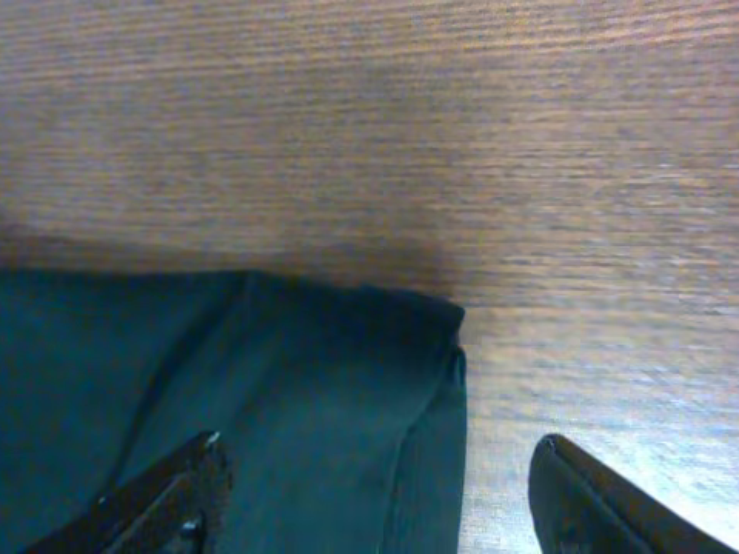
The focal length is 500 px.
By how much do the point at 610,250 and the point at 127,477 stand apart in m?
0.167

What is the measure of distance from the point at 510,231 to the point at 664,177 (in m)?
0.043

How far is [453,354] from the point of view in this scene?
142mm

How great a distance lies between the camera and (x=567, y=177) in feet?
0.449

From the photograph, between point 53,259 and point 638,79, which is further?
point 53,259

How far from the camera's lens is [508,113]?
140 mm

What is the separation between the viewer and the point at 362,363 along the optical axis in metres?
0.144

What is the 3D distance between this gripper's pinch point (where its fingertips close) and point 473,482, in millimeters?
62

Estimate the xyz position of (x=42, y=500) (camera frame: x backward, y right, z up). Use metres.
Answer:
(-0.175, -0.114, -0.078)

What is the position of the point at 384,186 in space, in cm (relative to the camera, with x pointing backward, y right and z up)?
(-14.7, 0.4, 2.7)

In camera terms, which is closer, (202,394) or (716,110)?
(716,110)

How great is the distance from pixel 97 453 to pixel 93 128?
10.9 centimetres

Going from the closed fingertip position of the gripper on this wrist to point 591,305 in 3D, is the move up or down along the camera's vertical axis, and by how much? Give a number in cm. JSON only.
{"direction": "up", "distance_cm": 2.7}

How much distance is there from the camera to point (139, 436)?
0.165m

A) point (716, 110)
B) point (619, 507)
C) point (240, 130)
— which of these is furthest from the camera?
point (240, 130)

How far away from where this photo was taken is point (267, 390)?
15.2cm

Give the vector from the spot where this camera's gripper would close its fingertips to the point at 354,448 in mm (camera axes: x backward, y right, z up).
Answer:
(-53, -6, -16)

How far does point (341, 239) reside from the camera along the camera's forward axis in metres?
0.150

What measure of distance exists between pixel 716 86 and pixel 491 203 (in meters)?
0.065

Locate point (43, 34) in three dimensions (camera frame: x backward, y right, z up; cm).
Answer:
(-16.9, -11.0, 8.2)

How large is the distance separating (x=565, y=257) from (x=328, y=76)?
0.087 metres

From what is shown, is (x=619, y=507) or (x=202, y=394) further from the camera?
(x=202, y=394)

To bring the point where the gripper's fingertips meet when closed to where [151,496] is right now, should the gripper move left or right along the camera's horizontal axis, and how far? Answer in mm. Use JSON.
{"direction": "left", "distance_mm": 31}

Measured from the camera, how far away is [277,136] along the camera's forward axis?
153 millimetres

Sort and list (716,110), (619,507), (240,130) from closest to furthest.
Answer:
(619,507) → (716,110) → (240,130)

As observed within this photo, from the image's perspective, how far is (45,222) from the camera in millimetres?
171
